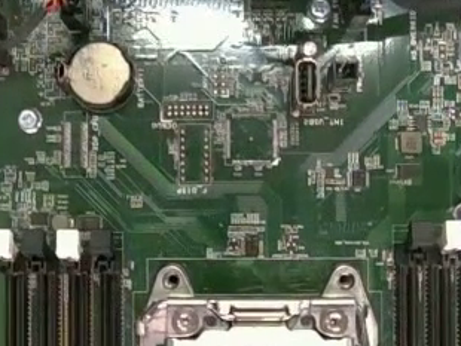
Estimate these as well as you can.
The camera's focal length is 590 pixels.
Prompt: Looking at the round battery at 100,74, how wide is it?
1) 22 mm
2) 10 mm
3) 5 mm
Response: 1

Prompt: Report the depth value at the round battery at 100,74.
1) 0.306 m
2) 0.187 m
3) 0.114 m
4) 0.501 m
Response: 2

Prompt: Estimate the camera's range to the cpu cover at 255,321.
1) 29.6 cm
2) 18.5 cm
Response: 2

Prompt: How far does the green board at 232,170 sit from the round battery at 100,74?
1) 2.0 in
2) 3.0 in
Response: 1

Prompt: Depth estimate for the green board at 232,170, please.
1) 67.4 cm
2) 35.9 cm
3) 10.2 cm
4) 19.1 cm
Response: 4

